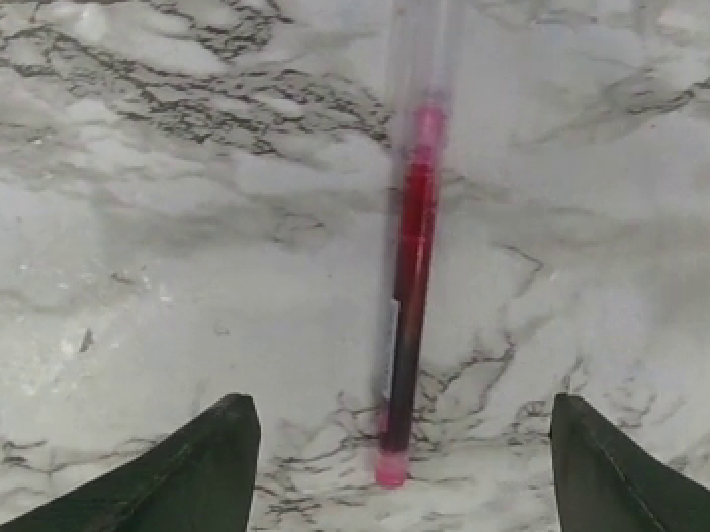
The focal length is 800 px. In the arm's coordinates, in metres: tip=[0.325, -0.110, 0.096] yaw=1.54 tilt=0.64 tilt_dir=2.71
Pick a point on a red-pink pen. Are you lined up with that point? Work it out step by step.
Red-pink pen: at (431, 5)
Spot straight below the gripper: (336, 301)
Gap right in the picture ~ 0.027 m
Gap up in the picture ~ 0.079 m
Picture right, in the arm's axes = (cos(yaw), sin(yaw)) = (cos(1.54), sin(1.54)) = (0.031, 1.000)
Picture up, in the arm's axes = (-sin(yaw), cos(yaw)) = (-1.000, 0.031)
Move = gap right * picture right + gap up * picture up = 0.027 * (0.031, 1.000) + 0.079 * (-1.000, 0.031) = (-0.078, 0.029) m
New position = tip + move = (0.325, -0.110) + (-0.078, 0.029) = (0.247, -0.081) m
Distance to move = sqrt((-0.078)**2 + 0.029**2) = 0.083 m
Lined up (within 0.02 m)? 0.083 >= 0.02, so no
